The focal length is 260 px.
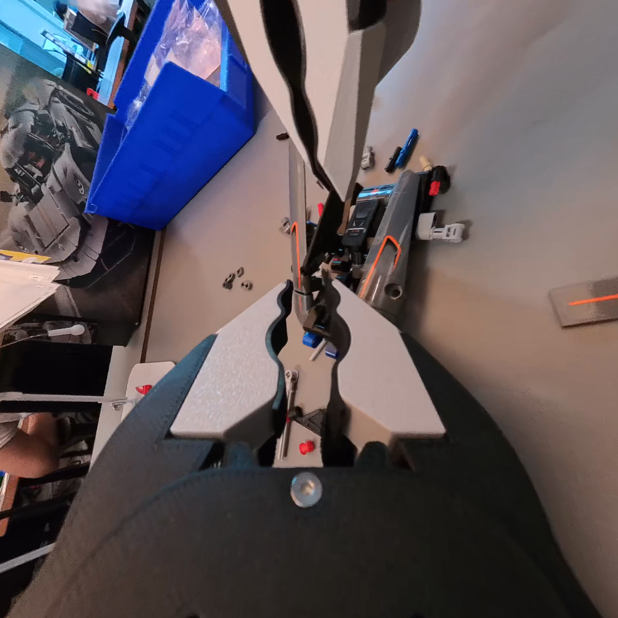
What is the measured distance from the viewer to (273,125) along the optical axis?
0.951 ft

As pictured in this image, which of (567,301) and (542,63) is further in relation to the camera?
(542,63)

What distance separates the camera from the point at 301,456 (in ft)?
0.592

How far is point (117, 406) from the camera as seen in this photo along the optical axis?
0.358 m

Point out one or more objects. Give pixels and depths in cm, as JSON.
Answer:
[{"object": "printed box", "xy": [50, 187], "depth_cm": 38.2}, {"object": "flat grey tile", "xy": [588, 301], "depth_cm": 10.5}]

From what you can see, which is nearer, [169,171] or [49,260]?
[169,171]

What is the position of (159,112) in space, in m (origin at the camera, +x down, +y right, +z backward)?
(-0.202, -0.154, -0.267)

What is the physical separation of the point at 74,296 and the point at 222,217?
260 mm

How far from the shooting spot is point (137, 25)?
5.740 ft

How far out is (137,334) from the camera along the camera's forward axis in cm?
43.7

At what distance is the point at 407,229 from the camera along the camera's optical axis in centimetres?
14.2

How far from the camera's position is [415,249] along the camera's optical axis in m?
0.157

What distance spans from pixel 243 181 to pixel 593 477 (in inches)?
13.91

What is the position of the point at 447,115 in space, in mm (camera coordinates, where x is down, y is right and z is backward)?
(-120, 86, -161)

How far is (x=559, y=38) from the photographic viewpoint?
131 millimetres

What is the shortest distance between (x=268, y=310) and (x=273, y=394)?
42 mm

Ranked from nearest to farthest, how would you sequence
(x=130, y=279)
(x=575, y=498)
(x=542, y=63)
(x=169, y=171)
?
1. (x=575, y=498)
2. (x=542, y=63)
3. (x=169, y=171)
4. (x=130, y=279)

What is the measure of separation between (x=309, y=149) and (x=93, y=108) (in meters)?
0.561
